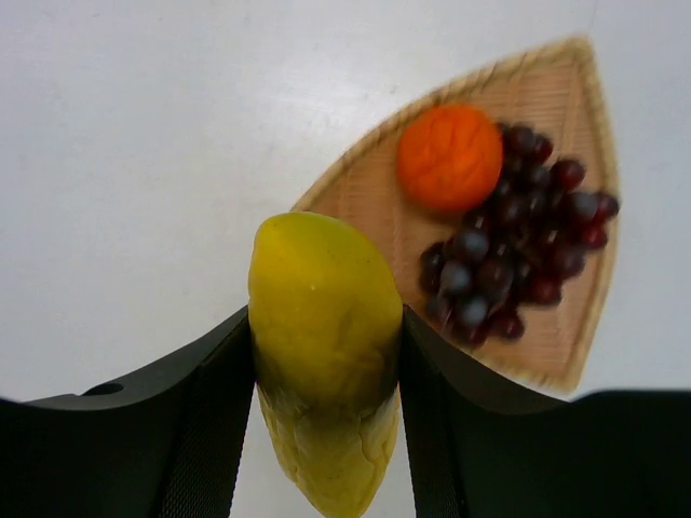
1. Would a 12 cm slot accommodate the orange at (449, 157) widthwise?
Yes
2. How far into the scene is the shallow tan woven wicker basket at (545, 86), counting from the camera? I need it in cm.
The depth is 27 cm.
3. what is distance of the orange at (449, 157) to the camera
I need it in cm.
24 cm.
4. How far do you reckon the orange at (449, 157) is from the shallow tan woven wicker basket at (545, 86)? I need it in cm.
9 cm or so.
